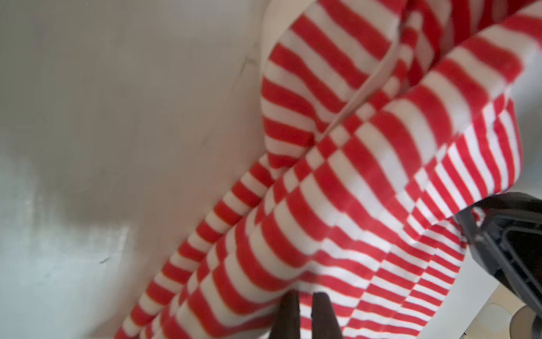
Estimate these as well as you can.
Input: In this picture, how far from the camera is pixel (175, 266) (mm)?
Output: 102 millimetres
Input: depth from camera for pixel (67, 150)
(in mm)
Output: 73 millimetres
Input: How far away from the viewer does pixel (296, 236) sit (mm)?
Output: 80 millimetres
Input: Along the viewing direction, how far away is pixel (54, 274) (mm)?
Output: 88 millimetres
Input: Find the distance between pixel (438, 172) and the camera. (in mm)
Output: 115 millimetres
Input: Pixel (134, 61) further away than pixel (174, 215)?
Output: nope
Input: Pixel (54, 274) is how far from pixel (438, 172) (mm)?
Output: 147 millimetres
